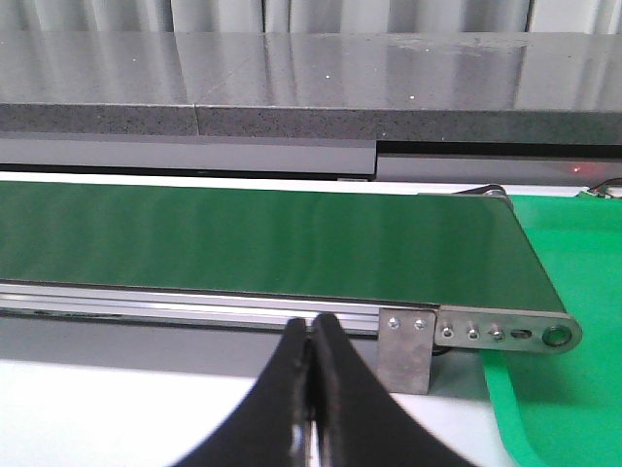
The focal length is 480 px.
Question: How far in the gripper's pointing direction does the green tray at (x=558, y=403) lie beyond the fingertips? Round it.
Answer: That'd be 6 in.

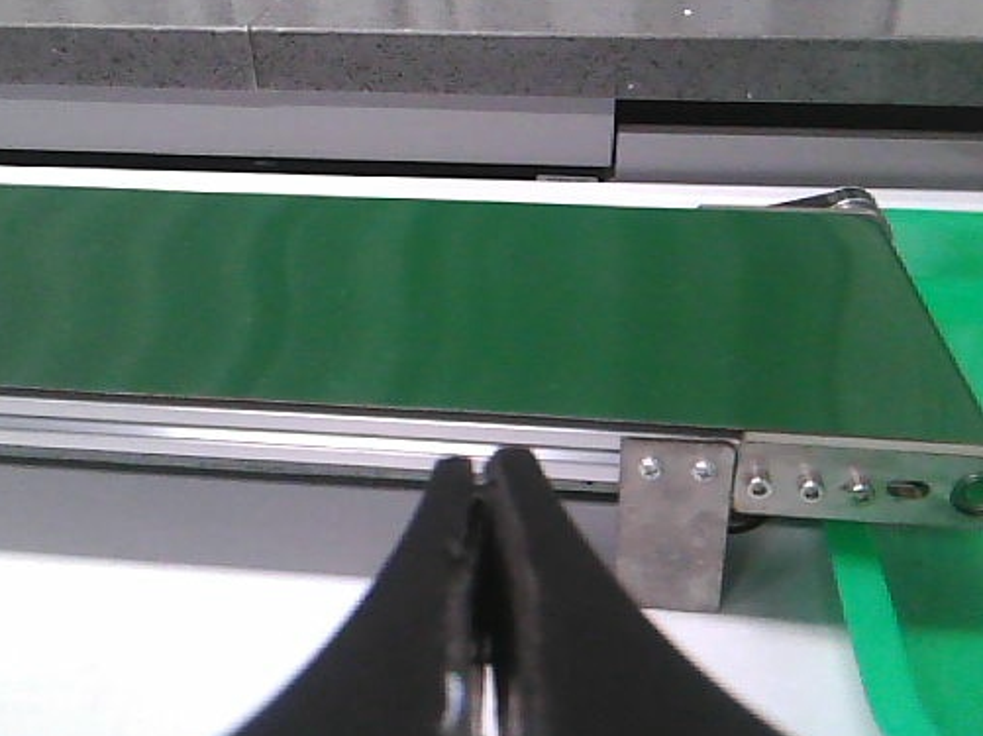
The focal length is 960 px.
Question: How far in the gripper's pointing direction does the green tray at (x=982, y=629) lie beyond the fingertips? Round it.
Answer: That'd be 6 in.

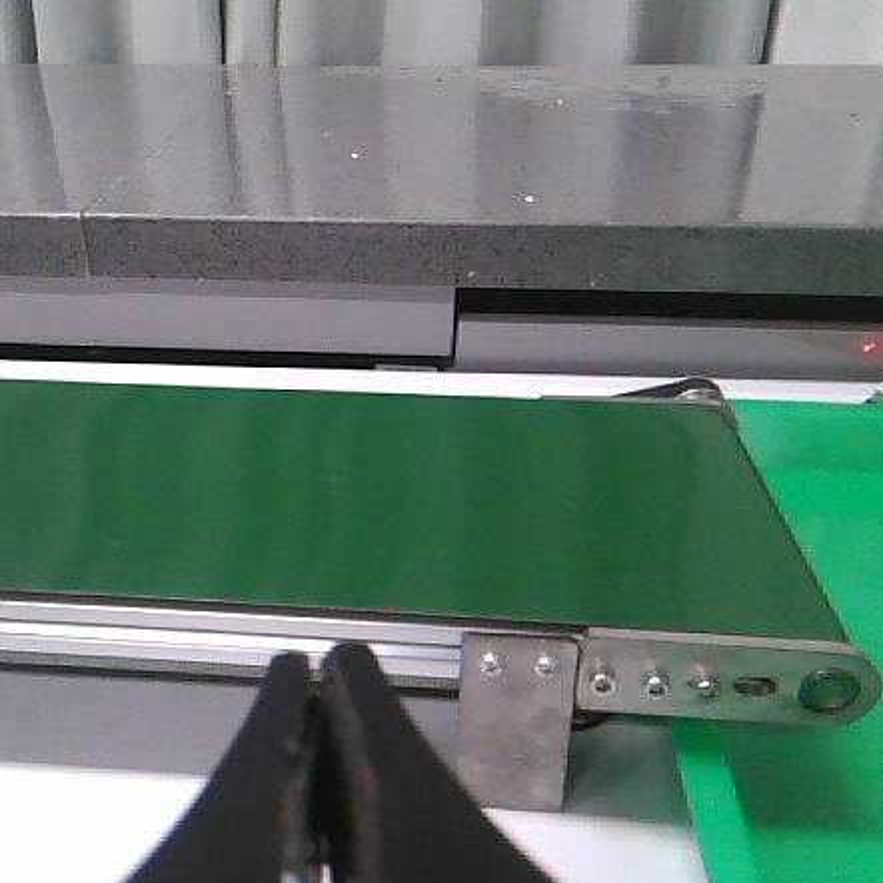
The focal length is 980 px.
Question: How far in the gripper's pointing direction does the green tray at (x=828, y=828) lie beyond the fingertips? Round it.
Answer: That'd be 6 in.

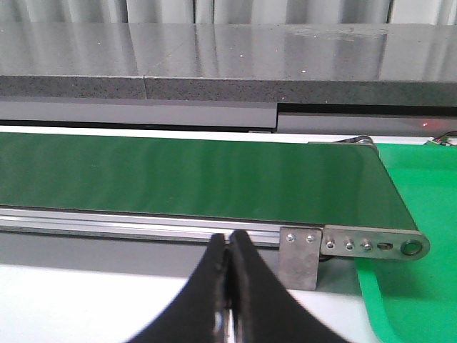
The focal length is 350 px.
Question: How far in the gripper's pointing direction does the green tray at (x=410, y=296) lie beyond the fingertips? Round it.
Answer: That'd be 6 in.

